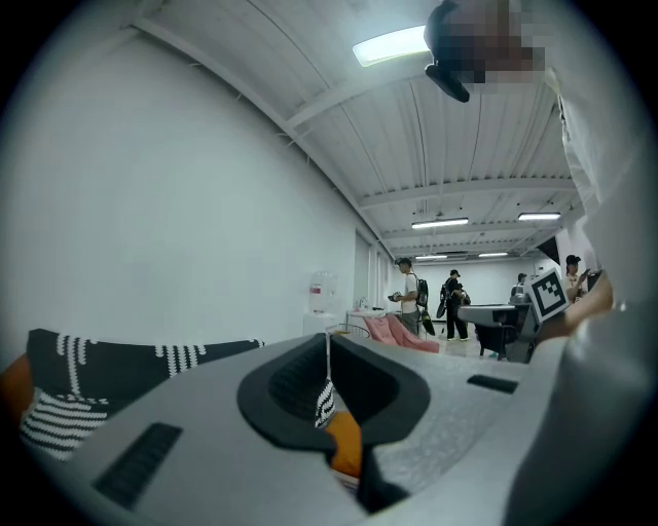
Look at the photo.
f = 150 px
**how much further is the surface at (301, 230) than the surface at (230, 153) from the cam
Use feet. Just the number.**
2.4

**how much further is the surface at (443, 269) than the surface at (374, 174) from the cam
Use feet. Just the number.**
8.7

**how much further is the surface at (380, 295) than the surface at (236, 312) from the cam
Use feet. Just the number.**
11.0

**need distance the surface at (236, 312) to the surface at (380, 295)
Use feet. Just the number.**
13.4

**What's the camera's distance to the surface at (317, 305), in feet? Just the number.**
5.4

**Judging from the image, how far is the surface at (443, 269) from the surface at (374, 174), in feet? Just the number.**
15.5

